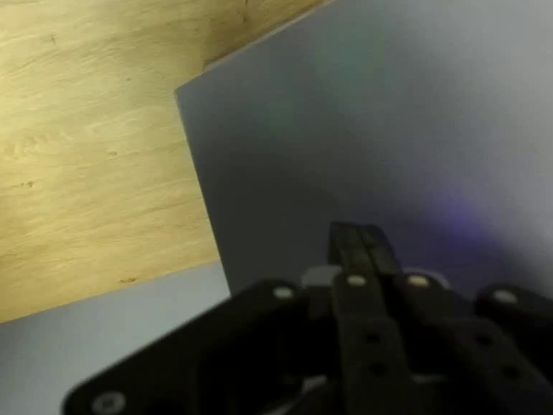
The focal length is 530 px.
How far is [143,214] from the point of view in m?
0.837

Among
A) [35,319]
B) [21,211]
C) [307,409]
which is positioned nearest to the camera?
[307,409]

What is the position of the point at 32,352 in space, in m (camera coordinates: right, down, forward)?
(-0.620, 0.367, 1.304)

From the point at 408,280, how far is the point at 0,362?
140.0 centimetres

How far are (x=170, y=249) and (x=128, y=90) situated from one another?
30.5 cm

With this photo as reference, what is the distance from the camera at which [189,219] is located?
2.850ft

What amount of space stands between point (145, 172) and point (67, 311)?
2.593 feet

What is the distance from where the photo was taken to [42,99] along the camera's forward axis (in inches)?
26.46

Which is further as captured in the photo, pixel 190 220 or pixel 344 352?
pixel 190 220

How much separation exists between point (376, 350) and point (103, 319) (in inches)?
55.29

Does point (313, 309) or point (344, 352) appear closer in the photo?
point (344, 352)

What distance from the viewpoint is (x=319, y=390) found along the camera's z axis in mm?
94

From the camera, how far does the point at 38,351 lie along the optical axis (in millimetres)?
1309

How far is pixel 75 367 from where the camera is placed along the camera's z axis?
128.4cm

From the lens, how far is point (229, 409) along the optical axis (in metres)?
0.106

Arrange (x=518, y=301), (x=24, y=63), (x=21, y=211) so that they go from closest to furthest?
(x=518, y=301)
(x=24, y=63)
(x=21, y=211)

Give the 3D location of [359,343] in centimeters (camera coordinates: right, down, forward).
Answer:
(1.5, 2.5, 9.6)

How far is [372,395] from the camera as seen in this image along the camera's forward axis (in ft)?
0.267

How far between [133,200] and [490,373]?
77.0cm

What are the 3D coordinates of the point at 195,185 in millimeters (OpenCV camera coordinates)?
(-128, -34, 831)

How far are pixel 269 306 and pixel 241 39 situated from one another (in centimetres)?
63.7

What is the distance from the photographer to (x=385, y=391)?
0.083m

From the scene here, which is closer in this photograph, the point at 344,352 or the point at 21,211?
the point at 344,352
